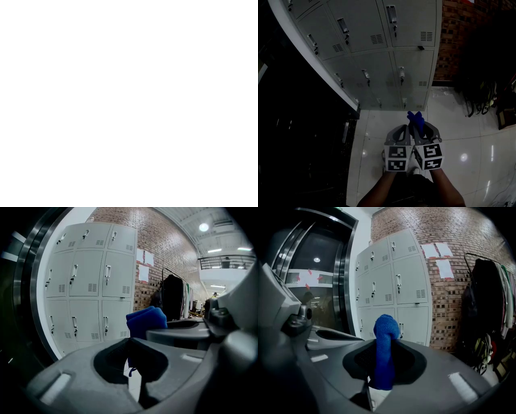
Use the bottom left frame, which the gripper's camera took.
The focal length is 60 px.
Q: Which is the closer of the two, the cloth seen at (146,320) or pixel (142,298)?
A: cloth seen at (146,320)
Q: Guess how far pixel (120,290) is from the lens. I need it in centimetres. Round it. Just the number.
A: 53
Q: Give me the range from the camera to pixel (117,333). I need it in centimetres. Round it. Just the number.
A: 60
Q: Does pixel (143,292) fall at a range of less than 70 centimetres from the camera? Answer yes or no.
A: no
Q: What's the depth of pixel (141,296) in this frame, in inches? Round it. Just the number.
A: 42
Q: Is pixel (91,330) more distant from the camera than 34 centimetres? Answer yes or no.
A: yes
